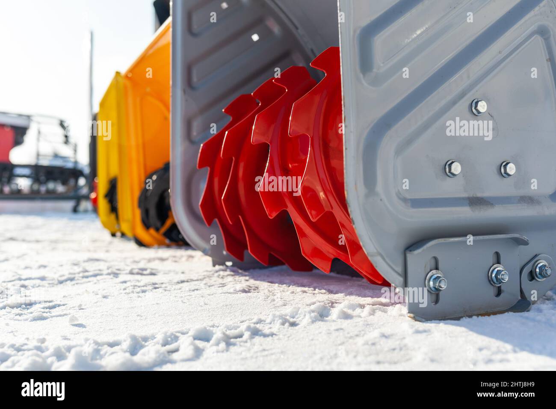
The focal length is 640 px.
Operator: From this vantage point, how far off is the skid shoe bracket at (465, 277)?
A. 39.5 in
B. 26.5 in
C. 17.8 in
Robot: B.
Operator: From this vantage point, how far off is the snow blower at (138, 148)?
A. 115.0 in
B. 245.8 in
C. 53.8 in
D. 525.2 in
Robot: C.
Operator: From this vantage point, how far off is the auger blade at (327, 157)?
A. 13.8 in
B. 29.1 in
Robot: B.
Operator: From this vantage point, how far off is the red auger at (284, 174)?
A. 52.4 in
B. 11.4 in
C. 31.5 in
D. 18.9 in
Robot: C.
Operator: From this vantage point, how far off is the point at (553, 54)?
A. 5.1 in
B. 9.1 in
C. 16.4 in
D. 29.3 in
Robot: D.
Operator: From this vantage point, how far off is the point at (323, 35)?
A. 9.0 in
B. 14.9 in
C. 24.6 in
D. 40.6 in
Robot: D.
